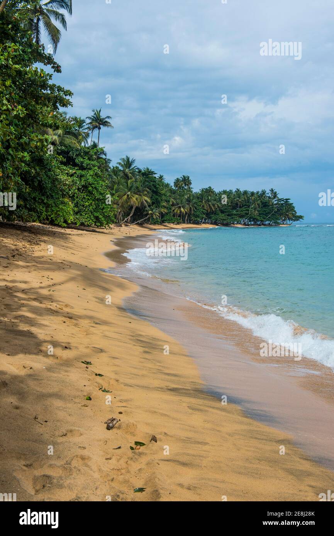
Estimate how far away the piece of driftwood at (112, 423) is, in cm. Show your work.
Edges: (106, 429), (119, 418)
True size ≈ 17.3 cm
Apparent size = √((119 − 106)² + (429 − 418)²) = 17 px
Focal length ≈ 350 px
Distance = focal length × true size / apparent size = 350 × 17.3 / 17 = 356.2 cm
